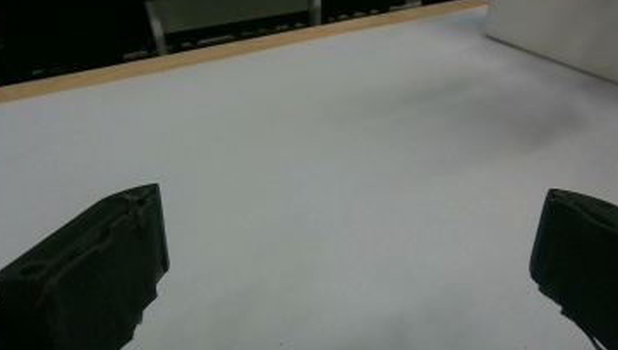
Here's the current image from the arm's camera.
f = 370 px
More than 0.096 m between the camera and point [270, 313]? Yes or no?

Yes

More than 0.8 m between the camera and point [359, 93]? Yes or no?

No

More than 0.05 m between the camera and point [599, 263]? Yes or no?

Yes

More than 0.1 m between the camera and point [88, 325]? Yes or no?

No

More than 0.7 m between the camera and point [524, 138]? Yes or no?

No

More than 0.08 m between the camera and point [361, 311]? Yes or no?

Yes

